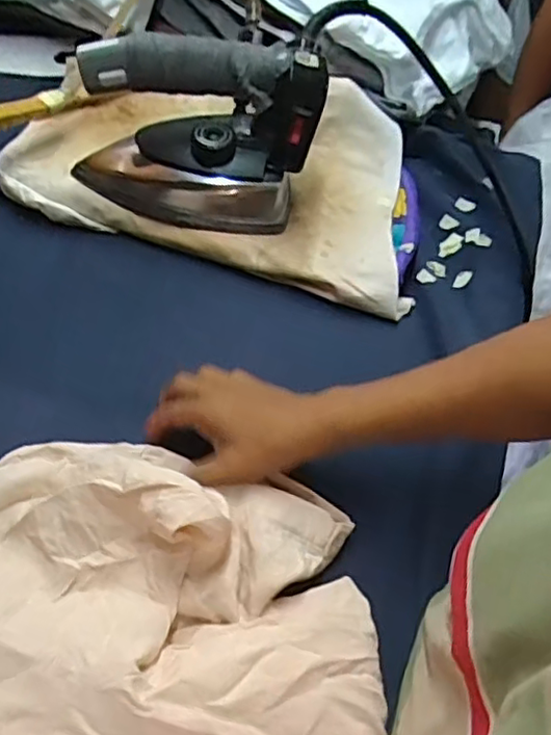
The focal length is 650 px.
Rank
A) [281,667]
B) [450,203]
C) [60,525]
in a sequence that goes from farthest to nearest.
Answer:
[450,203]
[60,525]
[281,667]

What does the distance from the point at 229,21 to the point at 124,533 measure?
0.615m

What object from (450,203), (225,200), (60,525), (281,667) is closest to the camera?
(281,667)

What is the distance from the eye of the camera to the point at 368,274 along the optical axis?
59.0cm

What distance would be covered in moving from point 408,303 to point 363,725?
356mm

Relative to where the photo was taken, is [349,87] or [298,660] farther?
[349,87]

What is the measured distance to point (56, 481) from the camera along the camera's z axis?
430mm

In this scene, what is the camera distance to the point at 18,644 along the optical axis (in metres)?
0.353

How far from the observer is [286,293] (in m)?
0.605

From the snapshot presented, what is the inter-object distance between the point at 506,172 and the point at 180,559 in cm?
52.7

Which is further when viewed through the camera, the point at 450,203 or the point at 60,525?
the point at 450,203

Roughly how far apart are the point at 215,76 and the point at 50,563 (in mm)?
390

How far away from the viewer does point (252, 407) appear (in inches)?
17.59

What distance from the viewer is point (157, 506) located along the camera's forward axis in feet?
1.288

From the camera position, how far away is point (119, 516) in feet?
1.347

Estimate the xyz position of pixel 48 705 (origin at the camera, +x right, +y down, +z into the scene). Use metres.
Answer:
(-0.127, 0.188, 0.340)

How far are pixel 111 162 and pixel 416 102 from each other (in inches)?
12.43

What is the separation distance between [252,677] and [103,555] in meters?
0.122

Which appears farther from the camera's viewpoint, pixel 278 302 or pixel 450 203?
pixel 450 203

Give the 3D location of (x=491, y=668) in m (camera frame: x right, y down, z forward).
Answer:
(0.093, 0.132, 0.279)

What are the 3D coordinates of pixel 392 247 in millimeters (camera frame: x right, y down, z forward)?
(103, -104, 603)

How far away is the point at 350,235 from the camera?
0.612 meters

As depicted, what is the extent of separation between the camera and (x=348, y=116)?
0.690 meters
